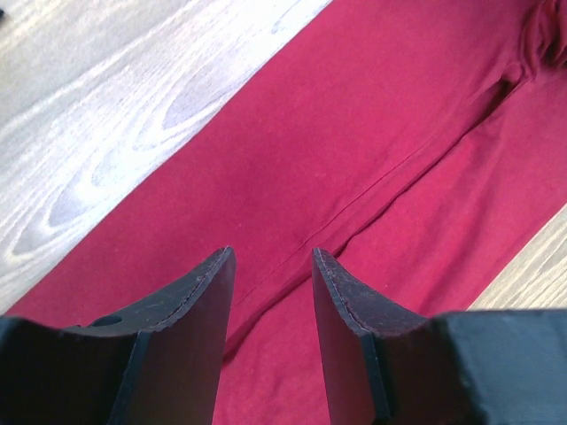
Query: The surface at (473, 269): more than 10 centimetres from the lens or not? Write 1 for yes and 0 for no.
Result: 1
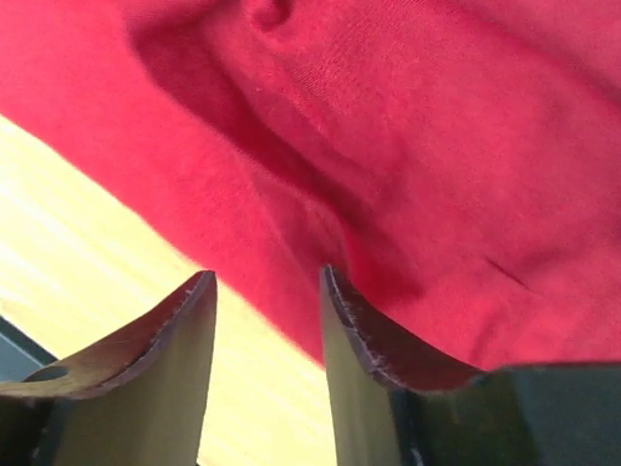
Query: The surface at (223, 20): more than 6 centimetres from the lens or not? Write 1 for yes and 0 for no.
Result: 1
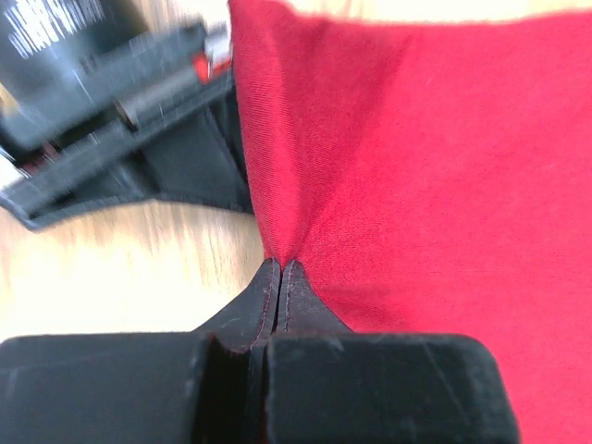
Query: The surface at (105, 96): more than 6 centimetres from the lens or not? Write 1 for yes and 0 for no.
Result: 1
